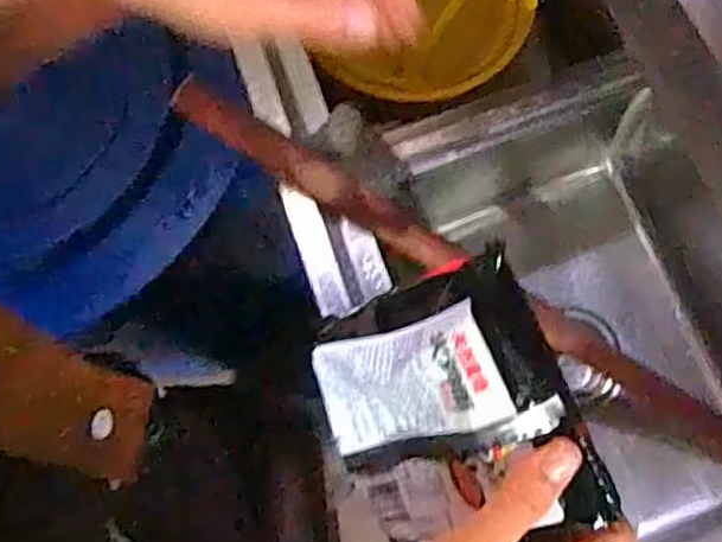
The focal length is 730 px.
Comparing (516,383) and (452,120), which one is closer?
(516,383)

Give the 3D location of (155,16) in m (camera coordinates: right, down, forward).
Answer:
(-0.104, -0.135, 0.391)

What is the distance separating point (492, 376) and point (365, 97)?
580 mm

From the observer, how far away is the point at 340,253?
68.9 cm

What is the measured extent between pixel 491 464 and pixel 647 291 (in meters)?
0.565

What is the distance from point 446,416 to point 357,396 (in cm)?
5.9

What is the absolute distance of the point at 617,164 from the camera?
83.3 centimetres

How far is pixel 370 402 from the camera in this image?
0.396 m

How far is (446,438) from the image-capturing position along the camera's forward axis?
0.366m

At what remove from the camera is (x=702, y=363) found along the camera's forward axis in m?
0.800

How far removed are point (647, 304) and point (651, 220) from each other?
0.328 feet

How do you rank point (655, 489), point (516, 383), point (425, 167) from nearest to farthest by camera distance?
point (516, 383)
point (425, 167)
point (655, 489)

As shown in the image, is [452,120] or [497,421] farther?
[452,120]

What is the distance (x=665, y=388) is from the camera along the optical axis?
2.323 feet

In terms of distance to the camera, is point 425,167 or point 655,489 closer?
point 425,167

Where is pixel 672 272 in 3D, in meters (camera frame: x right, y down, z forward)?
(0.371, 0.002, 0.824)

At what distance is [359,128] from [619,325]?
1.265 ft

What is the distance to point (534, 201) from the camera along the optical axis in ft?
2.859

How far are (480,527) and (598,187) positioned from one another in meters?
0.609

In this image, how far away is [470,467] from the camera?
358mm

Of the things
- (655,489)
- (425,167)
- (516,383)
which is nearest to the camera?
(516,383)

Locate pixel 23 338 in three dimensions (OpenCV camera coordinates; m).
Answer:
(-0.104, 0.019, 0.260)

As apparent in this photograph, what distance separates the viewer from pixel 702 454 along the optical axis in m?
0.778
